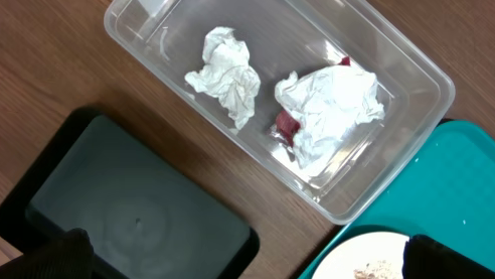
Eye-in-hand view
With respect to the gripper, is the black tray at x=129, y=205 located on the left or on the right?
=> Left.
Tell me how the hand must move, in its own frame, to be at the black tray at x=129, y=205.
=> Left by 15.3 cm, down by 19.4 cm, forward by 25.8 cm.
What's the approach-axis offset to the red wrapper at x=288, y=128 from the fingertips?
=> 27.2 cm.
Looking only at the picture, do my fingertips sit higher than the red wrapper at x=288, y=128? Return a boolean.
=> False.
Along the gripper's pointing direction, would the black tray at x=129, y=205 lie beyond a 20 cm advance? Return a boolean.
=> True
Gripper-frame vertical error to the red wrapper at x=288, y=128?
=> Down by 9.1 cm.
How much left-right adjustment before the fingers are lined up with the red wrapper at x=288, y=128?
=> Right by 4.4 cm.
